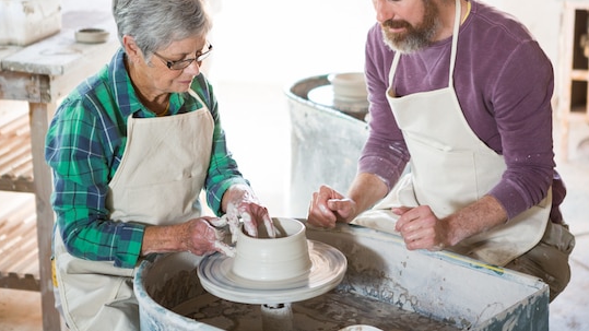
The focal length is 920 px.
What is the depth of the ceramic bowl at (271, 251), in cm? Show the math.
Endpoints: (232, 262), (311, 262)
Actual size ≈ 18.7 cm
Size in the image = 311 − 232 = 79 px
Depth = focal length × actual size ÷ size in the image = 920 × 18.7 ÷ 79 = 217.8 cm
